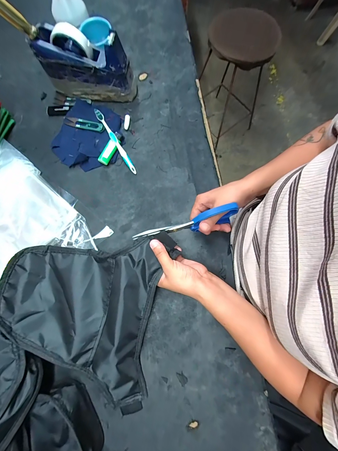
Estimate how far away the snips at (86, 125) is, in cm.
44.8
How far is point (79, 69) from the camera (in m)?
0.40
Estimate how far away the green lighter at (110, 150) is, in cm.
43.5
